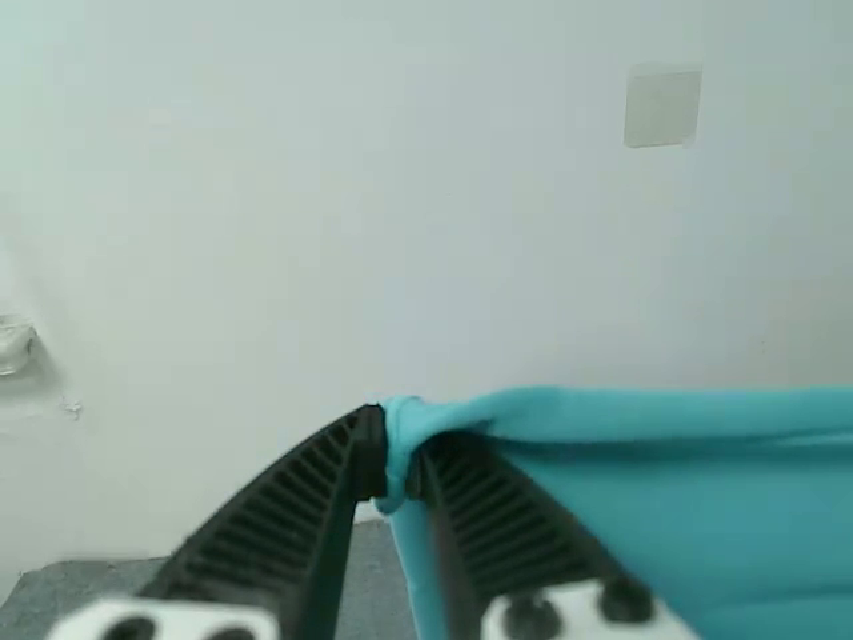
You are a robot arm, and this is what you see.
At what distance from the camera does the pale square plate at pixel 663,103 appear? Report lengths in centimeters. 48.0
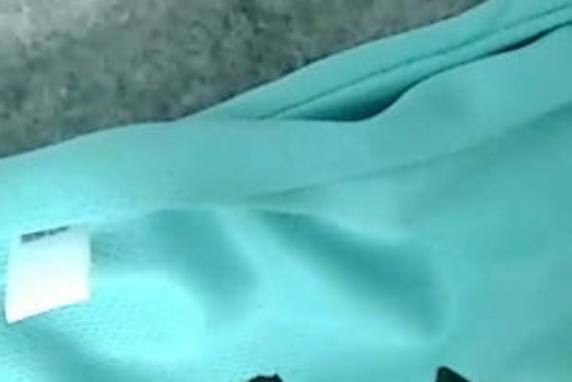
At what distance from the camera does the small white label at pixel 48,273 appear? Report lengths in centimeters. 12.2
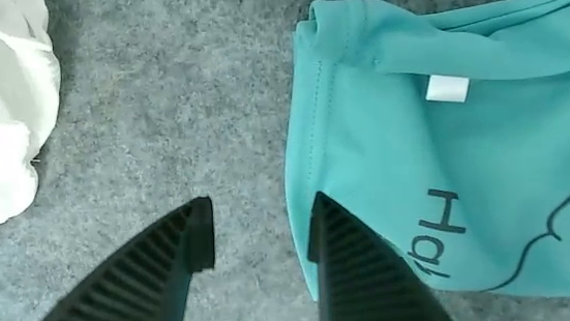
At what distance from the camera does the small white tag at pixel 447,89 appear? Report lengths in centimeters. 19.2
